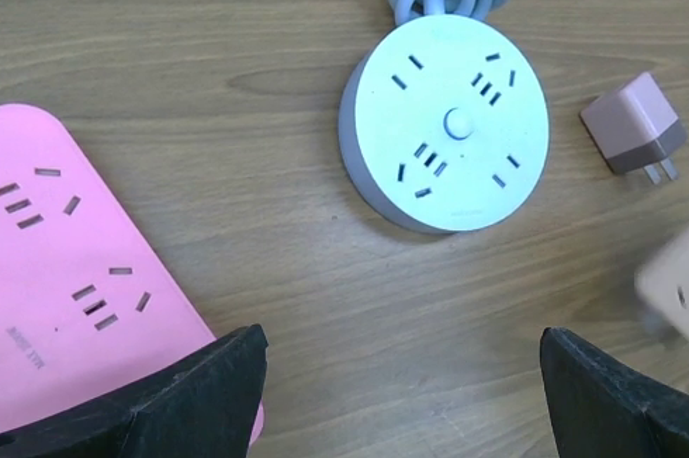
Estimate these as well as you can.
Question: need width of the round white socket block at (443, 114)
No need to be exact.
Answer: 102 millimetres

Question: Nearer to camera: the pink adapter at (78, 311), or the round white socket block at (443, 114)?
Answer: the pink adapter

